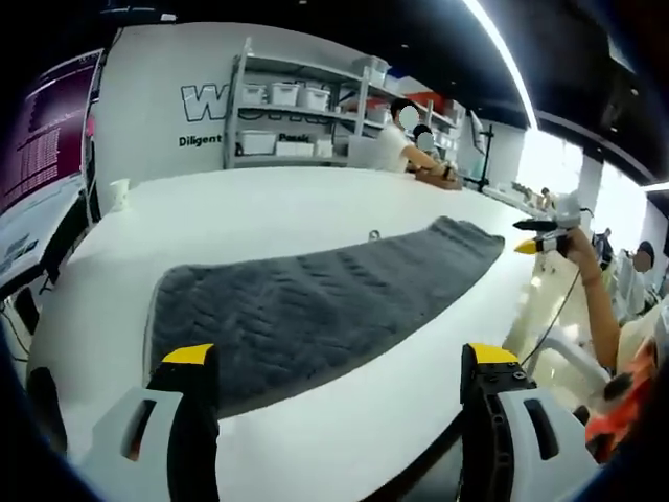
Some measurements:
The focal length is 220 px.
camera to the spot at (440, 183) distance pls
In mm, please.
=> Roughly 1278 millimeters.
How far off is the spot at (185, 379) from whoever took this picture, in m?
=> Roughly 0.067 meters.
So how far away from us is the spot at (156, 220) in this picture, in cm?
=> Roughly 37.0 centimeters.
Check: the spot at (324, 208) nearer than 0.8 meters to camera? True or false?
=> True.
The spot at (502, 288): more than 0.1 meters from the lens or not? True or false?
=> True.
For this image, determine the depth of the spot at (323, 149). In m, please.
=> Roughly 2.653 meters.
